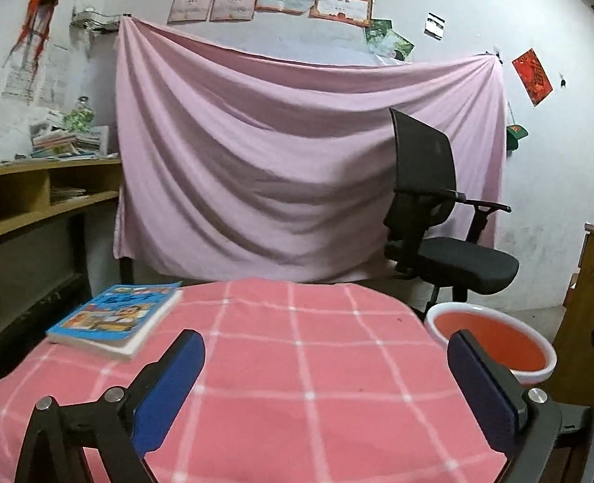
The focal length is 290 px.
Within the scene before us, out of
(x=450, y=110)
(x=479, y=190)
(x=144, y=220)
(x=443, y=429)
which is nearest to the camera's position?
(x=443, y=429)

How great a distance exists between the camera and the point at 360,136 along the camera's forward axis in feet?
3.811

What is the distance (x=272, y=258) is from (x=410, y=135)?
741 millimetres

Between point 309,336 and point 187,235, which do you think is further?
point 187,235

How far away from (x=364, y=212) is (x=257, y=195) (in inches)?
18.08

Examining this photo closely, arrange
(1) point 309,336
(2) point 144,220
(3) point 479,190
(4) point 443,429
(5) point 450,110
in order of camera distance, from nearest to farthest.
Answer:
(4) point 443,429 < (1) point 309,336 < (2) point 144,220 < (5) point 450,110 < (3) point 479,190

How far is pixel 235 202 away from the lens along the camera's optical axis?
1.137 metres

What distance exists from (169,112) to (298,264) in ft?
2.754

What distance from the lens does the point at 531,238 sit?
1.421 m

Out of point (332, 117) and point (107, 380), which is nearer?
point (107, 380)

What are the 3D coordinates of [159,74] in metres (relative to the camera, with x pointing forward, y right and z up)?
(0.949, -0.576, 0.678)

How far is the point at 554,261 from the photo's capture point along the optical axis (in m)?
1.501

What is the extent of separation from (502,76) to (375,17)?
0.766 m

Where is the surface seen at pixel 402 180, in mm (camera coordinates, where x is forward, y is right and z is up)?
(911, 349, 205)

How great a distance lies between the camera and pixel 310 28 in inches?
41.12

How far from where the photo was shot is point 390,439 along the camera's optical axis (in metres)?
0.202

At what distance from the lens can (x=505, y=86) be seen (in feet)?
3.812

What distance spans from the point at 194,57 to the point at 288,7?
486mm

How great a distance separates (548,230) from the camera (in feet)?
4.667

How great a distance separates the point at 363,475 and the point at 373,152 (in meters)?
1.178

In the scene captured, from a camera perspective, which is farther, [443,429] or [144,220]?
[144,220]

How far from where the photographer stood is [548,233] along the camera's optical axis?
1.428 m

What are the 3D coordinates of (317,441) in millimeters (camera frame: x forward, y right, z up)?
(201, 13, -166)
